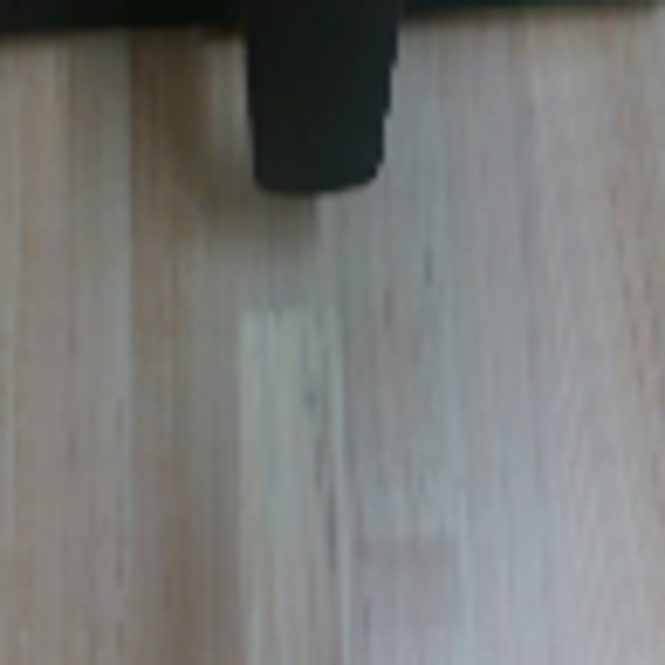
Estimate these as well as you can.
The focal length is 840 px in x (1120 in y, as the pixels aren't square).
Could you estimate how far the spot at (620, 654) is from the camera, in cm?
Close to 24.6 cm.

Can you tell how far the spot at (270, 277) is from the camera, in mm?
It's about 265 mm away.

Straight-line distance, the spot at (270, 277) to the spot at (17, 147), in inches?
About 3.5 in, straight-line.

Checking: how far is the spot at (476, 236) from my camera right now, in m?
I'd say 0.268 m.

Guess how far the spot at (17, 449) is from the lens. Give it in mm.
It's about 254 mm away.

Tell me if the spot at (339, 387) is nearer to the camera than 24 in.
Yes.

